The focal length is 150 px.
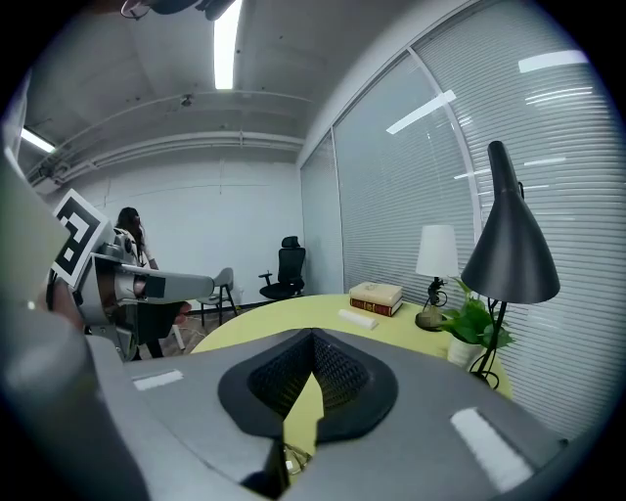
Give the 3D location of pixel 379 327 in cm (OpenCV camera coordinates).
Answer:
(25.6, 28.9, 50.7)

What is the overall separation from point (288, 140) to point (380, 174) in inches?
73.50

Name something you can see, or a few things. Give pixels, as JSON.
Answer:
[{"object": "ceiling light", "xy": [226, 40]}]

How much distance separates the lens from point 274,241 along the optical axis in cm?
246.2

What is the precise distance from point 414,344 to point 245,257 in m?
2.419

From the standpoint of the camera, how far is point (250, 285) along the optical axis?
2356 mm

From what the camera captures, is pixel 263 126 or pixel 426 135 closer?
pixel 426 135

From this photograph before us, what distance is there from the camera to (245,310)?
224.4cm

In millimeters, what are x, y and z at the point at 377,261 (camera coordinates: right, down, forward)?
(481, 69, 1049)

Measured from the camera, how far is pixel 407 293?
81.3 cm

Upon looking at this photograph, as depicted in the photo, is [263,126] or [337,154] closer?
[337,154]

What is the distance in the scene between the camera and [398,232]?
2.809 feet

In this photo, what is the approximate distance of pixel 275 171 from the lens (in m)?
2.469

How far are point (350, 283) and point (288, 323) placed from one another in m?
0.908

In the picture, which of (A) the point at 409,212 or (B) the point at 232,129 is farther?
(B) the point at 232,129

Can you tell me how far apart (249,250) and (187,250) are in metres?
1.040

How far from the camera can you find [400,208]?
0.823 m

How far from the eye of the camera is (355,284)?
1305 millimetres
